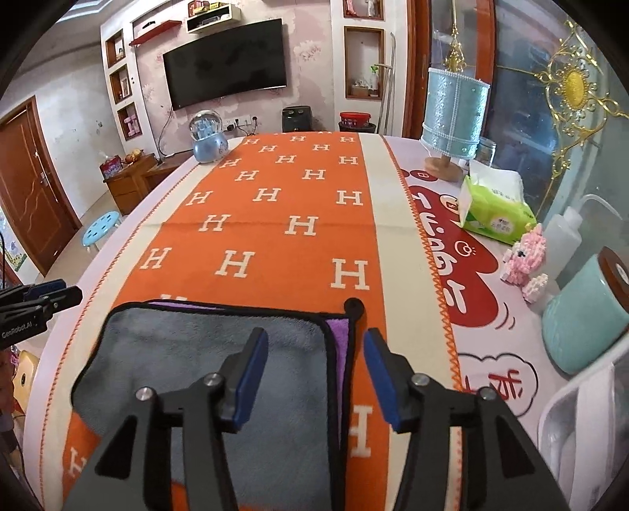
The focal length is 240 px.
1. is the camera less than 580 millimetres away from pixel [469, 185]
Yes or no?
yes
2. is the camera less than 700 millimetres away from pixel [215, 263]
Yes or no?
yes
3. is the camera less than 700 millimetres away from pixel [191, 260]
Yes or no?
yes
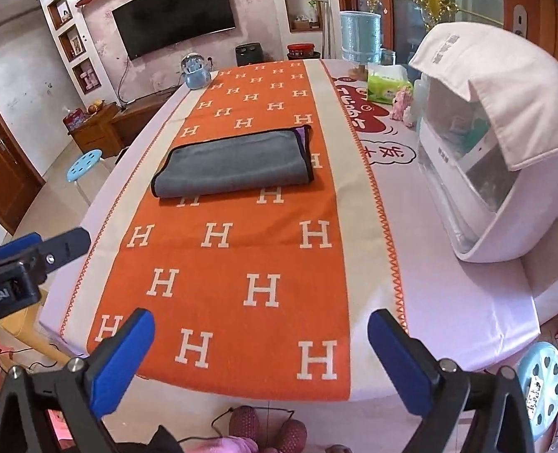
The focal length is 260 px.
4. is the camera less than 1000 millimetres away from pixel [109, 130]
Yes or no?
no
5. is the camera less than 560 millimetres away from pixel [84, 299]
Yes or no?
yes
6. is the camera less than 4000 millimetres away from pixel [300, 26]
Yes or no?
yes
